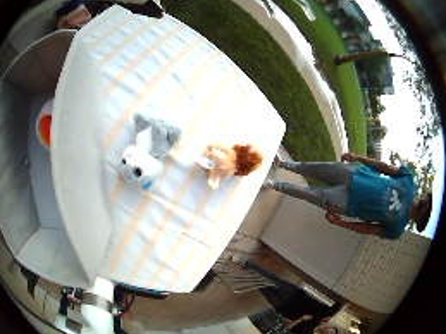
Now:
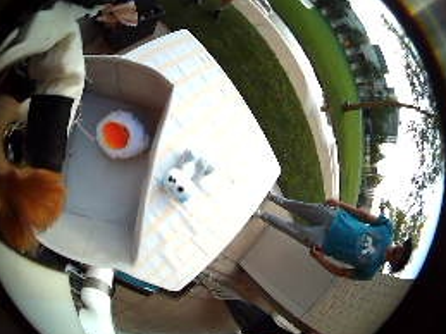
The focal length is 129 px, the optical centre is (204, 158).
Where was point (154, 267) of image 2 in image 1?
[151, 273]
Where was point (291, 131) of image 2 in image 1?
[288, 90]
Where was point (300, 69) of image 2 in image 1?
[282, 27]
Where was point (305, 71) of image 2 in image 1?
[288, 28]
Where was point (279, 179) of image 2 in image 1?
[284, 143]
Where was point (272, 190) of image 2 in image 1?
[280, 155]
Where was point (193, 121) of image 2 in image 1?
[146, 81]
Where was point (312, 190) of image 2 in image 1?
[321, 149]
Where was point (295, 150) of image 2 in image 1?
[296, 109]
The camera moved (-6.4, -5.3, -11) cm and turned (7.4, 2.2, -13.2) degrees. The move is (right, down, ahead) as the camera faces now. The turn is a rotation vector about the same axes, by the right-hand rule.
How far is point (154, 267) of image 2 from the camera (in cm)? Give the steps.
In image 1: (151, 273)
Lens distortion: too large to triangulate
Estimated depth ≈ 33.2 cm
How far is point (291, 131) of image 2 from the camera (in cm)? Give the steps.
In image 1: (288, 90)
Lens distortion: too large to triangulate
Estimated depth ≈ 171.0 cm
